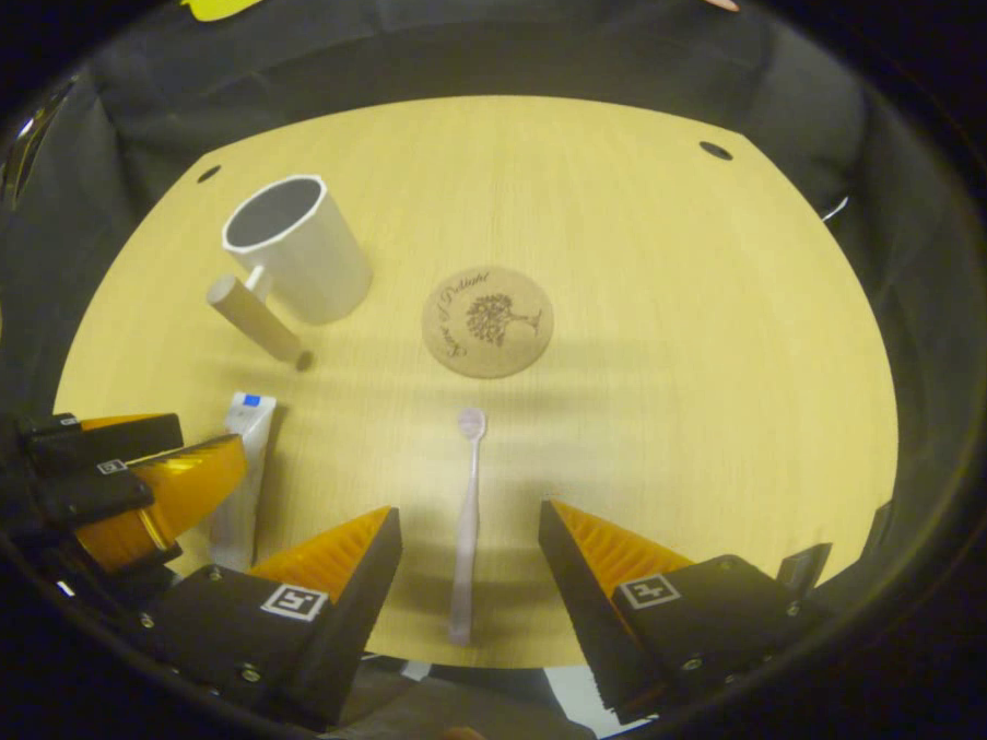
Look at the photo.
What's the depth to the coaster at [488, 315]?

21.1 cm

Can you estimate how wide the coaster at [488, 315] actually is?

7.9 cm

